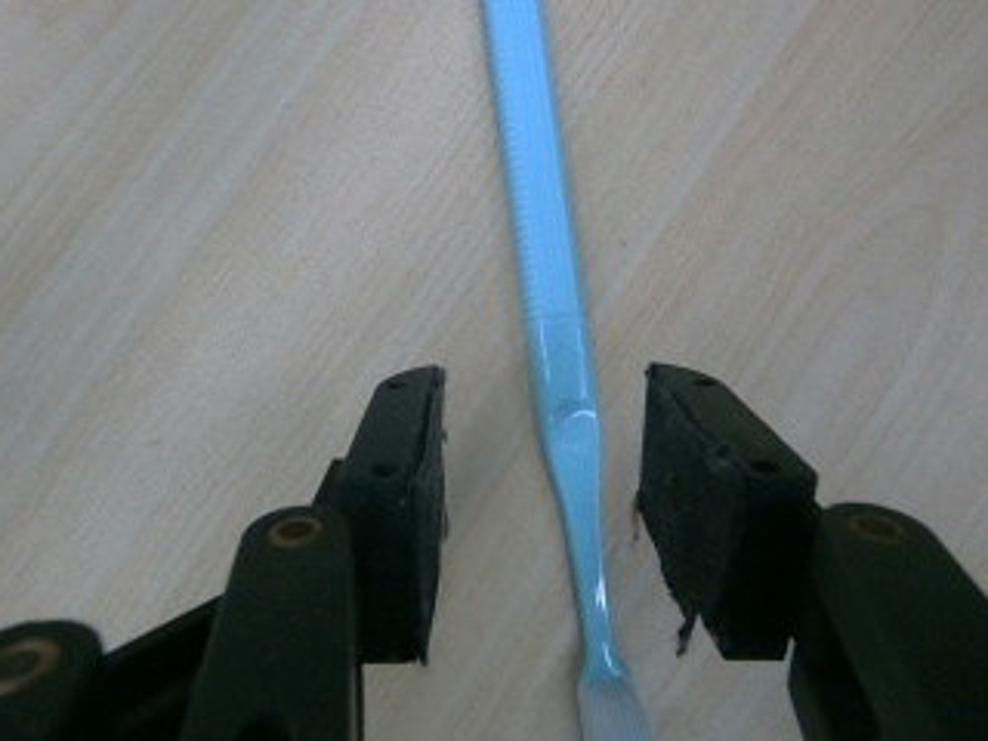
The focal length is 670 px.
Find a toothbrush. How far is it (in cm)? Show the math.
Pixel: (612, 708)
Endpoints: (532, 375), (590, 366)
Size in pixels = √((590 - 532)² + (375 - 366)²) = 59 px
Physical size ≈ 1.2 cm
Depth = focal length × physical size / size in pixels = 670 × 1.2 / 59 = 13.6 cm
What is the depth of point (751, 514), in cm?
7.2
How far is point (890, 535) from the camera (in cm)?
6.8
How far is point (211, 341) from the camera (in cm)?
14.3
